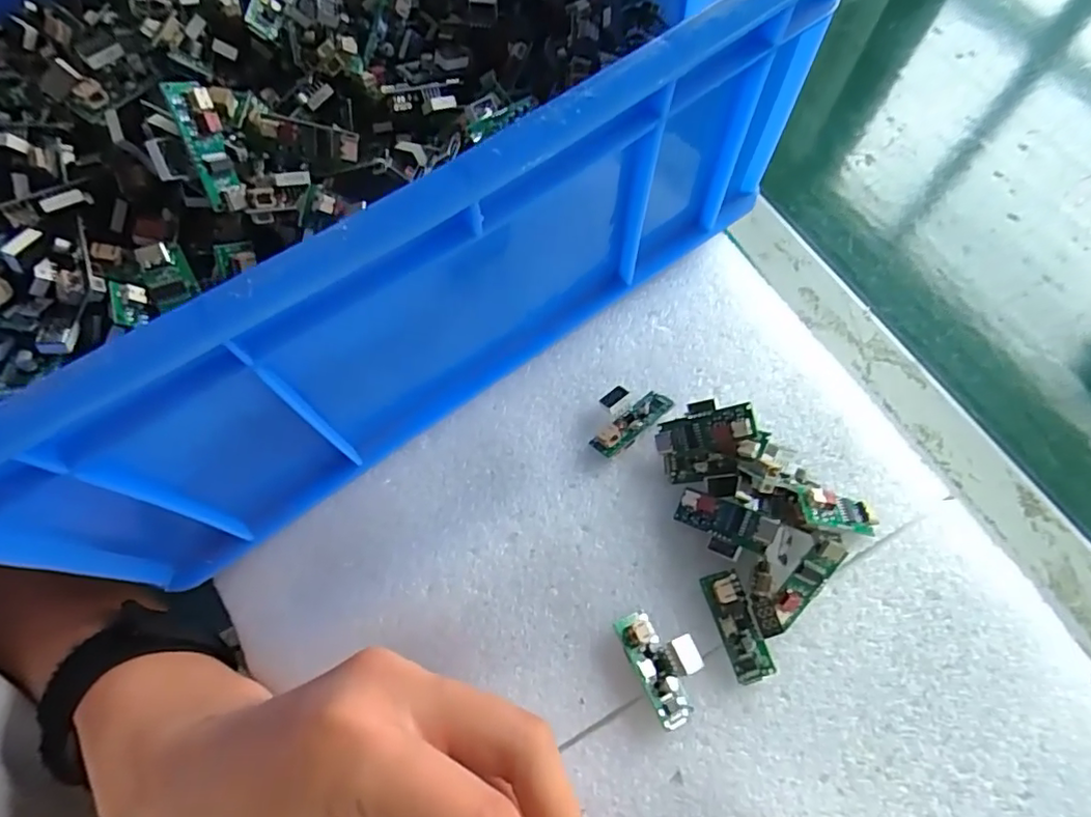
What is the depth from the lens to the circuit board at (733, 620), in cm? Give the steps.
Edges: (716, 572), (758, 680)
Real span parallel to the image plane ~ 4.2 cm
Apparent span = sqrt((758 - 716)**2 + (680 - 572)**2) = 116 px
Focal length ~ 590 px
Depth = focal length * real span / apparent span = 590 * 4.2 / 116 = 21.4 cm
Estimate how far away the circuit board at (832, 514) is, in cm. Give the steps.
Edges: (799, 503), (877, 521)
Real span parallel to the image plane ~ 3.0 cm
Apparent span = sqrt((877 - 799)**2 + (521 - 503)**2) = 80 px
Depth = focal length * real span / apparent span = 590 * 3.0 / 80 = 22.1 cm
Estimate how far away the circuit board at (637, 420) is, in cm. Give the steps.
Edges: (596, 450), (663, 394)
Real span parallel to the image plane ~ 3.7 cm
Apparent span = sqrt((663 - 596)**2 + (450 - 394)**2) = 87 px
Depth = focal length * real span / apparent span = 590 * 3.7 / 87 = 25.1 cm
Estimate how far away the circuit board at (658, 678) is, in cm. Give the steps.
Edges: (630, 614), (686, 722)
Real span parallel to the image plane ~ 4.4 cm
Apparent span = sqrt((686 - 630)**2 + (722 - 614)**2) = 122 px
Depth = focal length * real span / apparent span = 590 * 4.4 / 122 = 21.3 cm
